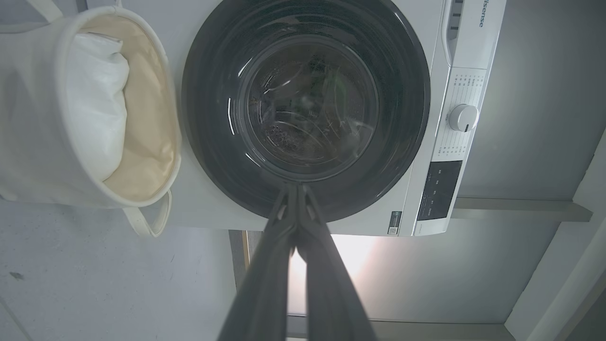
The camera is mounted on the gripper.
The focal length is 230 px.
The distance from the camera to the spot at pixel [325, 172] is 20 in.
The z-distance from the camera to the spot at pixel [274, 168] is 20 in.
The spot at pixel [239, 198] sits 20 in from the camera.
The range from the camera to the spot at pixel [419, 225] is 21 in.
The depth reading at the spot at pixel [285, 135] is 20 in.
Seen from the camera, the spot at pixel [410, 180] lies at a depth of 20 in.
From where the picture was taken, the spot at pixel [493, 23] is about 15 in away.
